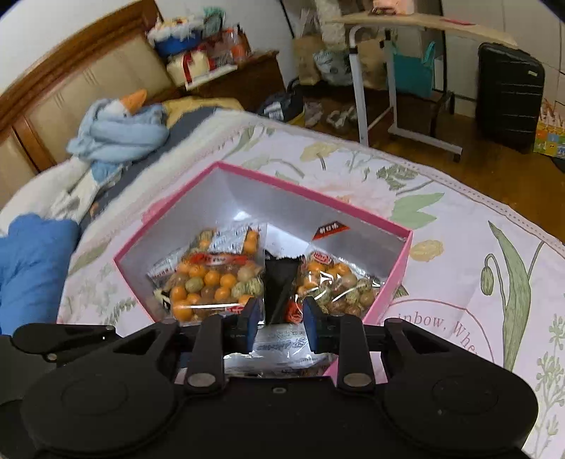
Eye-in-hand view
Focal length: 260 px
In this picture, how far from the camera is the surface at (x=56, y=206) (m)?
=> 0.65 m
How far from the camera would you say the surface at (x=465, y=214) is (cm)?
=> 32 cm
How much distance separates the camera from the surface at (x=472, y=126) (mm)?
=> 1063 mm
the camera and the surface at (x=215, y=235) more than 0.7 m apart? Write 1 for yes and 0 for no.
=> 0
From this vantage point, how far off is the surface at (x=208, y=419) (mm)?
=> 45 mm
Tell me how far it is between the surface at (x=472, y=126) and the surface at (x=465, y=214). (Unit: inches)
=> 49 in
